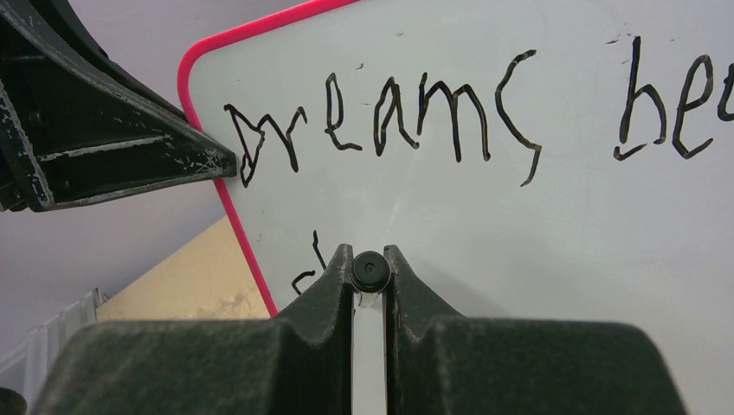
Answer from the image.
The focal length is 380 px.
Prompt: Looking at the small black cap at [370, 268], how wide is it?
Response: 12 mm

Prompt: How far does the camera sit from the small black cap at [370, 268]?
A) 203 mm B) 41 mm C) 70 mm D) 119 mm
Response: D

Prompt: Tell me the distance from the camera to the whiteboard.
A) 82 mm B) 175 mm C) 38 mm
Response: B

